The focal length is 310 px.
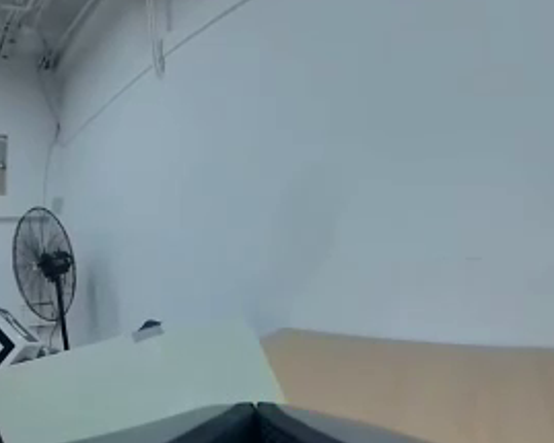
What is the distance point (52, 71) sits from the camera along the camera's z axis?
8.275ft

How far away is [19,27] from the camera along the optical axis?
194.4cm

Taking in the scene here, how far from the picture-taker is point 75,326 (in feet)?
7.51

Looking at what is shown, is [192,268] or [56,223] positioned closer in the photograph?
[192,268]

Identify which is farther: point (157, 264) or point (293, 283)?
point (157, 264)

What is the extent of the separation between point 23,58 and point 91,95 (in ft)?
3.83

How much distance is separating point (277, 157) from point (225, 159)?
0.26 m

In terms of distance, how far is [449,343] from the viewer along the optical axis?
0.77 meters

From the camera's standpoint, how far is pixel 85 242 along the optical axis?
82.51 inches

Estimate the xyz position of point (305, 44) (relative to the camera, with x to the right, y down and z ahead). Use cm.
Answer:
(10.8, -64.8, 107.2)

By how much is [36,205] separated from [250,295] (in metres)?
2.38

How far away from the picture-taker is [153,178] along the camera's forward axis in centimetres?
157.3

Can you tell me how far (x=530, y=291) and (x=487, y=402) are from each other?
378mm

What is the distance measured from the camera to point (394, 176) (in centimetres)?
89.3

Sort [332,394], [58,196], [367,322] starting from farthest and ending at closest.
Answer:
1. [58,196]
2. [367,322]
3. [332,394]

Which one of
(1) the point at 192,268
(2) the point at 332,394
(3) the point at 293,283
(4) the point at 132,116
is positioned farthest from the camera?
(4) the point at 132,116

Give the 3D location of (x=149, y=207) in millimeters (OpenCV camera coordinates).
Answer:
(-682, -86, 1594)

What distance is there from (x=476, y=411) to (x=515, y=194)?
551 mm

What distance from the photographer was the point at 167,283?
1491 millimetres

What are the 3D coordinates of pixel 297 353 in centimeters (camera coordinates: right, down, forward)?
(6.0, 36.6, 81.6)

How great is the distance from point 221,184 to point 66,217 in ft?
6.08

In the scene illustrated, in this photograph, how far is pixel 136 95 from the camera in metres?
1.70

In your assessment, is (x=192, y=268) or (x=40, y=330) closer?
(x=192, y=268)
